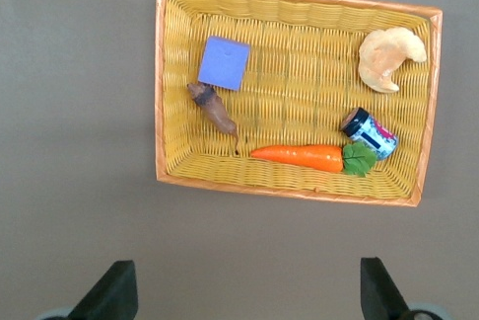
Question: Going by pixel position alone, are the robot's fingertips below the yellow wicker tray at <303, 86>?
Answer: Yes

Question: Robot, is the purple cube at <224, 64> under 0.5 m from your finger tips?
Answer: Yes

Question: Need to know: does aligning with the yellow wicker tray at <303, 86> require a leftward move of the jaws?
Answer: No

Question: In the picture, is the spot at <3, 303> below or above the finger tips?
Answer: Below

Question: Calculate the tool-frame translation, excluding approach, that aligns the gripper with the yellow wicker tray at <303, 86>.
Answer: Right by 58 mm / up by 69 mm

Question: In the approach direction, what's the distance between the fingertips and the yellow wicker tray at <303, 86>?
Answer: 441 mm

